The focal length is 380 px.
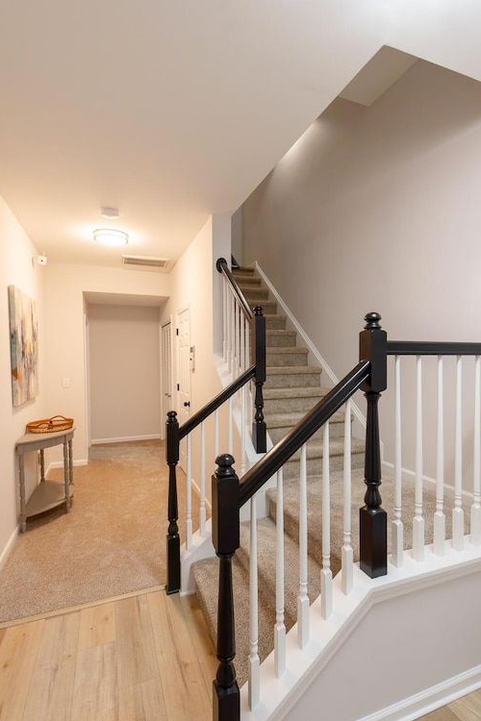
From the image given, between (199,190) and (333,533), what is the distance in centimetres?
252

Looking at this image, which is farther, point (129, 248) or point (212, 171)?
point (129, 248)

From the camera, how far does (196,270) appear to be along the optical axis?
3.96 metres

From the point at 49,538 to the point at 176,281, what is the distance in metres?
3.19

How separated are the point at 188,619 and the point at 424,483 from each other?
1613 mm

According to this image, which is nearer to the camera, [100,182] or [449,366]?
[449,366]

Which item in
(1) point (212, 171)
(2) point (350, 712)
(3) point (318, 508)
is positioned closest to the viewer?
(2) point (350, 712)

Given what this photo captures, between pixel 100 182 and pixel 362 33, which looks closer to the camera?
pixel 362 33

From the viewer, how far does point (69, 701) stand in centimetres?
158

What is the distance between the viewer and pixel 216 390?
3329 mm

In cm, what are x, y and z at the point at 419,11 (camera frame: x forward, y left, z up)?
(139, -65, 126)

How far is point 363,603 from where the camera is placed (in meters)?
1.32

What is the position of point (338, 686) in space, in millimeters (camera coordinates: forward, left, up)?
(1312, -346, -1154)

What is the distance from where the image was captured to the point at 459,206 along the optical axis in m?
2.19

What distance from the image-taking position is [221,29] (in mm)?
1523

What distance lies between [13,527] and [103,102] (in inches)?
119

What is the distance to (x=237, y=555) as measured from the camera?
220 centimetres

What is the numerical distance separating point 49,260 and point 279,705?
4952 mm

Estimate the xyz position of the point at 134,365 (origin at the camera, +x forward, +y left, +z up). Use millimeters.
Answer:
(6640, 1795, -100)

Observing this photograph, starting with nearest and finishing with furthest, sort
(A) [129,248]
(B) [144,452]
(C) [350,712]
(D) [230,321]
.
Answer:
(C) [350,712] → (D) [230,321] → (A) [129,248] → (B) [144,452]

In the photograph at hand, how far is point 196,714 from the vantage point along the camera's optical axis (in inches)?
58.8

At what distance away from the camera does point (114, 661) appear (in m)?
1.77

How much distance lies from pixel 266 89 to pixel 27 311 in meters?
2.89
